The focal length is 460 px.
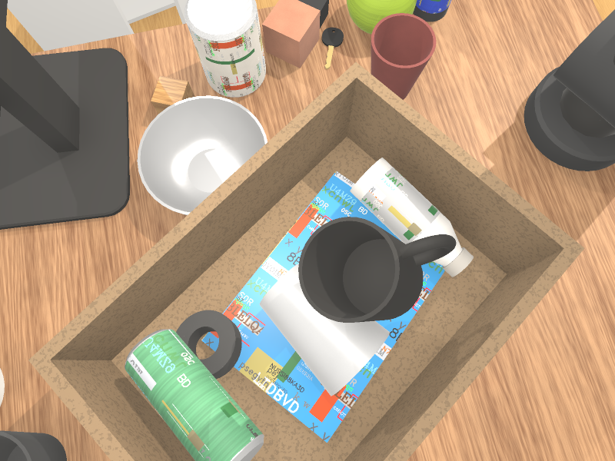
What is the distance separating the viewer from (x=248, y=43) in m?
0.482

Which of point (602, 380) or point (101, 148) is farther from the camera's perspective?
point (101, 148)

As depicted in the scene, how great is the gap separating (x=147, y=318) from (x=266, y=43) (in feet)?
1.148

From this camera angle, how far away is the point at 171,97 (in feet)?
1.723

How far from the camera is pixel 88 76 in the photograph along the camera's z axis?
56.1 centimetres

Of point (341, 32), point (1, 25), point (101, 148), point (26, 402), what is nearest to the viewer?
point (1, 25)

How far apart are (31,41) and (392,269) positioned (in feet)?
5.439

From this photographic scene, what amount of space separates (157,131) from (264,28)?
173 mm

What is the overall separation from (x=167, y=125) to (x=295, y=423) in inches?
13.63

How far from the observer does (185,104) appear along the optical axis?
0.510m

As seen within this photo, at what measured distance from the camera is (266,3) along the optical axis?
5.216 ft

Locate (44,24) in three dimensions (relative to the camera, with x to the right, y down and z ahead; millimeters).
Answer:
(-779, -609, 1368)

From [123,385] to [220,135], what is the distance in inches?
11.29

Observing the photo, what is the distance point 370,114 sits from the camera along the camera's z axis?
0.463m

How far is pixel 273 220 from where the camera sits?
0.517 m

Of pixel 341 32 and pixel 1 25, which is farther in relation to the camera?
pixel 341 32

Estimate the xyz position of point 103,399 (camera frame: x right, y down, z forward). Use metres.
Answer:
(-0.170, 0.141, 0.386)

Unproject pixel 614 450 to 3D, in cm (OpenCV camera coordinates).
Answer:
(30.1, 21.6, 45.4)

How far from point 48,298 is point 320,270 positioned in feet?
1.040

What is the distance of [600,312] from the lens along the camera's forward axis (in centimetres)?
49.1

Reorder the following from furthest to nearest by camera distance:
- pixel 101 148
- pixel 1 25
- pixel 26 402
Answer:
pixel 101 148
pixel 26 402
pixel 1 25

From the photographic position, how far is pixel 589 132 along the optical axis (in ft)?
1.646

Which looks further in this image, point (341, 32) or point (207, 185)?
point (341, 32)
